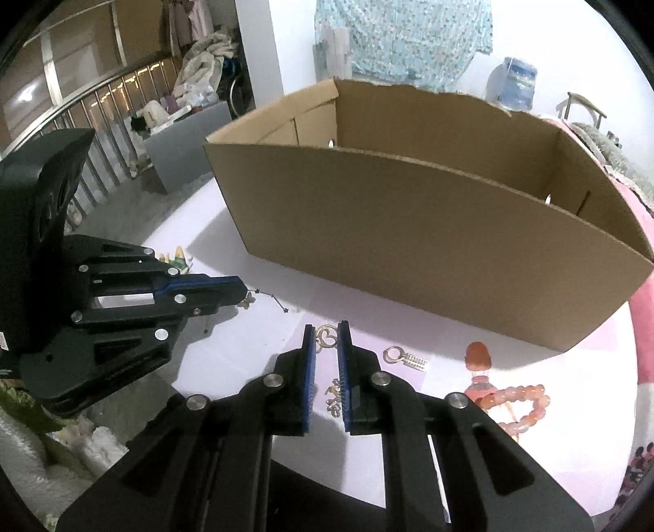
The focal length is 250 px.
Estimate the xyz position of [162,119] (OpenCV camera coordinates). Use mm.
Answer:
(-1039, -975, 1156)

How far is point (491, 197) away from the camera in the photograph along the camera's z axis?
0.083 m

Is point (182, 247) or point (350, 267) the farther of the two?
point (182, 247)

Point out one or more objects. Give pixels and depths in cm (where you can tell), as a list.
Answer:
- ladder charm (413,362): 15.0 cm
- gold heart charm (325,338): 17.0 cm
- orange bead bracelet (519,403)

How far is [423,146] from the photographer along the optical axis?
0.890 feet

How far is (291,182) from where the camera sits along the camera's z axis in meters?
0.132

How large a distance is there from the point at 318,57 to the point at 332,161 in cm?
211.7

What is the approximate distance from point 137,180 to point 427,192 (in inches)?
92.45

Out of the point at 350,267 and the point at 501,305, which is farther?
the point at 350,267

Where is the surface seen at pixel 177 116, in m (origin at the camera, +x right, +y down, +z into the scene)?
(-0.868, -0.911, 1.094)

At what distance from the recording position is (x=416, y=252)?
5.16 inches

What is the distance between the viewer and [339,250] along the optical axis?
0.529 ft

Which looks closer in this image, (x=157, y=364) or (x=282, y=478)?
(x=157, y=364)

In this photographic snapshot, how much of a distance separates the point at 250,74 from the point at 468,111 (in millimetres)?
1796

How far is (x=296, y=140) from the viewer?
0.237 meters

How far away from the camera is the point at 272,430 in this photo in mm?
65

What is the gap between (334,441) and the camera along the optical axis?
126mm

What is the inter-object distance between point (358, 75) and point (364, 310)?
2.098 meters
